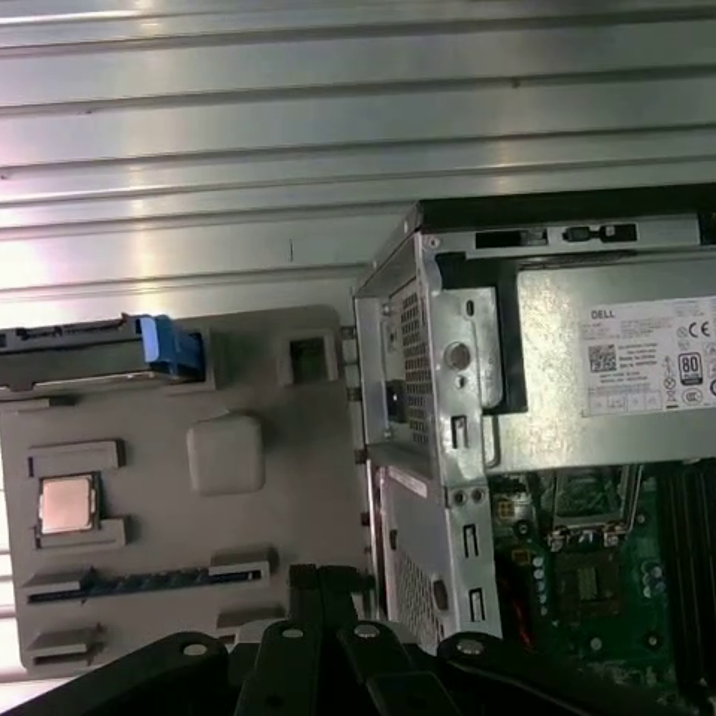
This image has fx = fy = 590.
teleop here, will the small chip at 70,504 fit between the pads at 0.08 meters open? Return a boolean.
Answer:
true
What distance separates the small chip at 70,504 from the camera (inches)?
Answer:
14.0 inches
